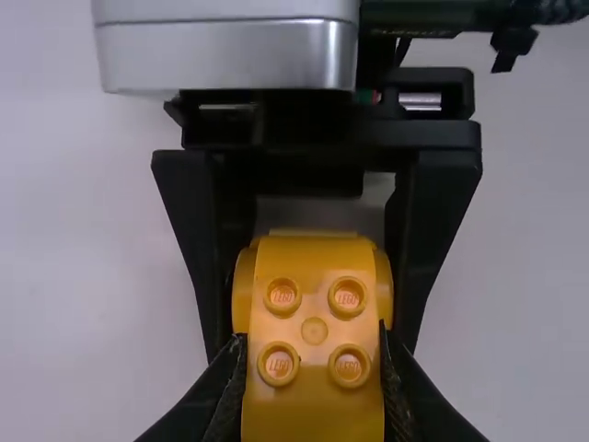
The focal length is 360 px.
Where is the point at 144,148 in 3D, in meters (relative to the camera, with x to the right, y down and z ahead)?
(-0.086, -0.041, 0.194)

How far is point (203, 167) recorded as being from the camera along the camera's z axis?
0.361ft

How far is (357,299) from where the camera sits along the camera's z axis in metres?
0.094

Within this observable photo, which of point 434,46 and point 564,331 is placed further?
point 434,46

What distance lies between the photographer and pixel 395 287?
113mm

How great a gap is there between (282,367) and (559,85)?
0.244 metres

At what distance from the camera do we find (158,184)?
0.372ft

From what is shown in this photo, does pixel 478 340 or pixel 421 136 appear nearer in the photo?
pixel 421 136

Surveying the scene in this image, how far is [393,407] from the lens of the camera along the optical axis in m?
0.068

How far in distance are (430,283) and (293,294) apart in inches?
1.74

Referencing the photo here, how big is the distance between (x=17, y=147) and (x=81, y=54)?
8.4cm

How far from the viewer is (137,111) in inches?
8.25

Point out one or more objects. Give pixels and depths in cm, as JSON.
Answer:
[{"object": "studded yellow block", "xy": [315, 354], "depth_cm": 8.9}]

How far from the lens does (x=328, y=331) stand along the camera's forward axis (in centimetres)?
9.1

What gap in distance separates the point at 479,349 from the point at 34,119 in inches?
10.19

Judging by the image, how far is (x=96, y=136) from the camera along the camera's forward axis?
19.9 centimetres

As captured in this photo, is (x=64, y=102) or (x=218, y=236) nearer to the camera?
(x=218, y=236)

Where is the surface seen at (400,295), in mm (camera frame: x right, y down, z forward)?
(31, 22, 112)
